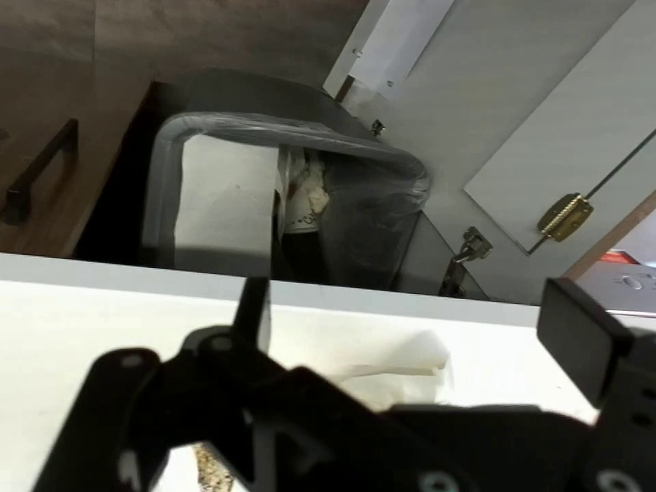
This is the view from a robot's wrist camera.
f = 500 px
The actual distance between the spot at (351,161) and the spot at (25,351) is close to fifty-nine centimetres.
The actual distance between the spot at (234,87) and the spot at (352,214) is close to forty-five centimetres.
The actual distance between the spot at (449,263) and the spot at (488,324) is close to twenty centimetres.
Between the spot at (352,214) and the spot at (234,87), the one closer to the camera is the spot at (352,214).
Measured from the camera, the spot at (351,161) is eighty-six centimetres away.
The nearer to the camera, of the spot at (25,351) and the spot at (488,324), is the spot at (25,351).
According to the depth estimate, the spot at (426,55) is one hundred two centimetres from the camera.
